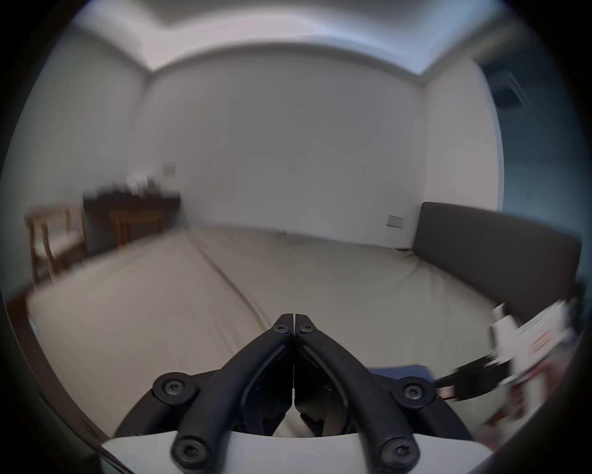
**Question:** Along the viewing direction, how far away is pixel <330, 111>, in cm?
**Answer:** 127 centimetres

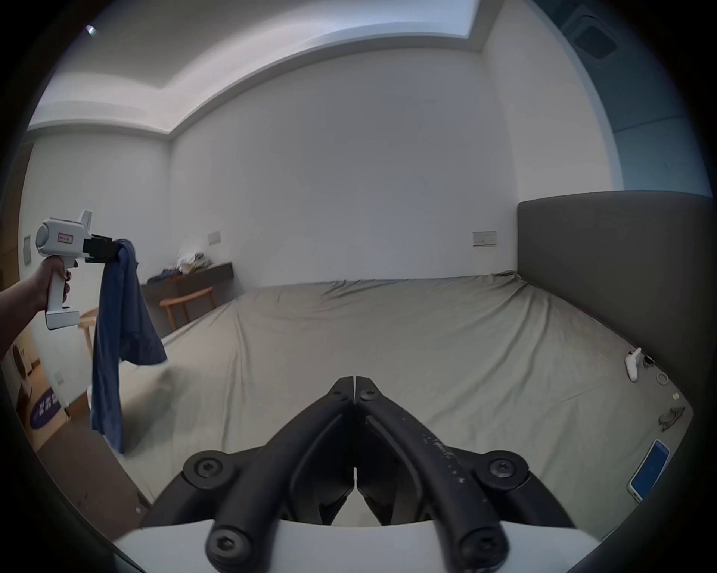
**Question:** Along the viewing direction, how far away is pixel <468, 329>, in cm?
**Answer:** 67 centimetres

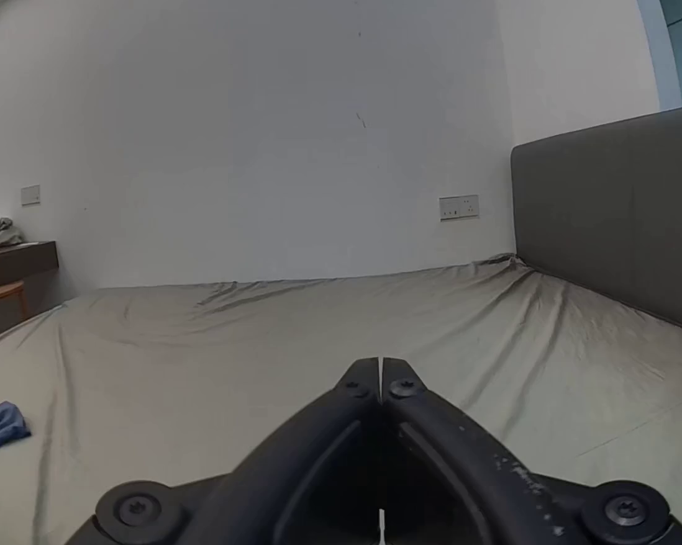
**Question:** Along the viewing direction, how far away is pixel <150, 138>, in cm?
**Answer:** 140 centimetres

